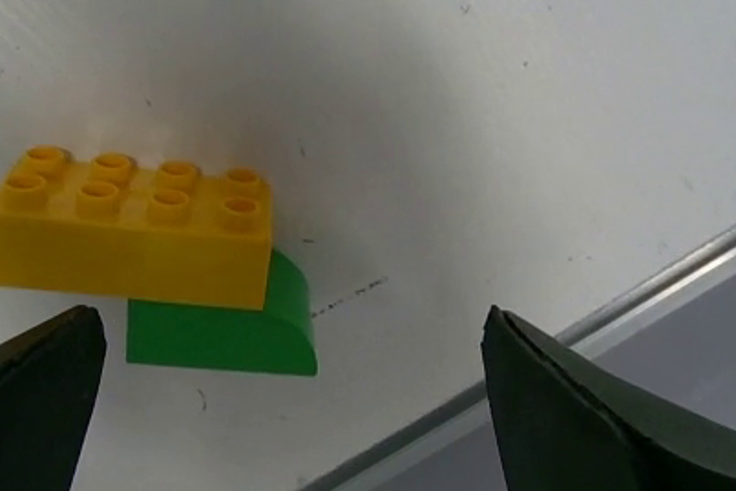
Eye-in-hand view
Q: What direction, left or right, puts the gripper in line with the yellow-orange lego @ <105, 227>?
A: Left.
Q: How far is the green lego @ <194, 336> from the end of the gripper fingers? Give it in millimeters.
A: Around 36 millimeters.
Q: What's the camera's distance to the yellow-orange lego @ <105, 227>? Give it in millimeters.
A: Around 159 millimeters.
